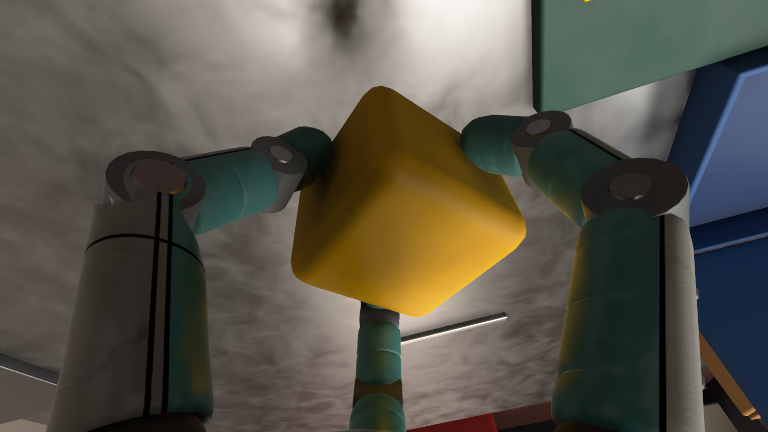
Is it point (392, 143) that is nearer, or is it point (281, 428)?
point (392, 143)

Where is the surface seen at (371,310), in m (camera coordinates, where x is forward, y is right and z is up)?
(0.149, -0.005, -0.039)

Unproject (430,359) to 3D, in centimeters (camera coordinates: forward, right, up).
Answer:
(59.3, 7.7, -23.8)

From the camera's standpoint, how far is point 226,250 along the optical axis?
35.1 cm

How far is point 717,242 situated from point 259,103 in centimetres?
46.5

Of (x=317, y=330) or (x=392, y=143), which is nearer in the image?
(x=392, y=143)

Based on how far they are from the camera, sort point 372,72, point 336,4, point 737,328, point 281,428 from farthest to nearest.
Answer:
point 281,428 > point 737,328 > point 372,72 > point 336,4

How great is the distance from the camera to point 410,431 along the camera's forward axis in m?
3.188

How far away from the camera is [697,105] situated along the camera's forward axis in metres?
0.272

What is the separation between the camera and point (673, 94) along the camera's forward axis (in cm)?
27.7

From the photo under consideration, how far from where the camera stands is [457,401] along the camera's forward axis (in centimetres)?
76.8

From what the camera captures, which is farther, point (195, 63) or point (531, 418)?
point (531, 418)

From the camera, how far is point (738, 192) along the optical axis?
35.9 centimetres

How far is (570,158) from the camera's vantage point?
8.3 centimetres

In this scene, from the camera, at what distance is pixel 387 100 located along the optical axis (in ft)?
0.359

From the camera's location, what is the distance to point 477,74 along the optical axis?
24.9 cm

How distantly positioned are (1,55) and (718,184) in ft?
1.874

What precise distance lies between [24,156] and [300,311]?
0.958 feet

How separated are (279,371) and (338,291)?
51.8cm

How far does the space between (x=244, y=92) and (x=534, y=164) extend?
0.692 feet

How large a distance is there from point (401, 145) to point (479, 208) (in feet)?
0.096

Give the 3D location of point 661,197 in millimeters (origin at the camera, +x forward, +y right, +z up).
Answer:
(65, 51, 3)

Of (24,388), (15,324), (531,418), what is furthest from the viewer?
(531,418)
